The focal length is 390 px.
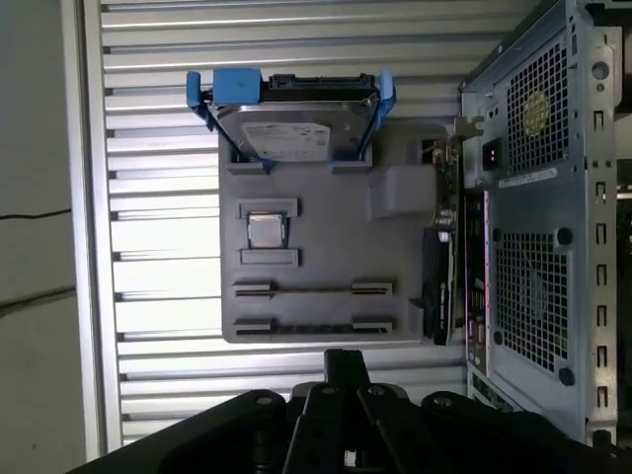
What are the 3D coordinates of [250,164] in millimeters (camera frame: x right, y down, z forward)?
(-56, -65, 329)

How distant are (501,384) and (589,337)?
114mm

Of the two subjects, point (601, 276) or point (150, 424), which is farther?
point (150, 424)

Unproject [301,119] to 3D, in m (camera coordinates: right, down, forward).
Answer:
(-0.009, -0.076, 0.242)

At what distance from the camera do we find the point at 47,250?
106.1 centimetres

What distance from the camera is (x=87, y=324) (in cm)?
37.3

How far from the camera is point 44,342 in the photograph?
3.447ft

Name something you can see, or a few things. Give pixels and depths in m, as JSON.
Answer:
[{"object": "small square chip", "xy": [265, 228], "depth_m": 0.359}, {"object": "ram", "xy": [311, 289], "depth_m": 0.365}]

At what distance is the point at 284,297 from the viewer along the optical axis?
1.207 feet

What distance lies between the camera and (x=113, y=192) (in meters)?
0.374

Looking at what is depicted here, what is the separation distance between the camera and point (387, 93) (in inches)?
8.28

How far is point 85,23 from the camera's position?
1.227 feet

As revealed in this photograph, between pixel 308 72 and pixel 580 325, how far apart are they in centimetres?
30.4

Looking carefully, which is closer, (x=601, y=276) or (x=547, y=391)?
(x=601, y=276)

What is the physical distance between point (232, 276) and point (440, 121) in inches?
9.74

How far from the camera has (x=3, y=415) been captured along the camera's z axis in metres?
1.066

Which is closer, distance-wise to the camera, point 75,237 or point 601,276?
point 601,276

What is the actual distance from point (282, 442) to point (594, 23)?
253 millimetres
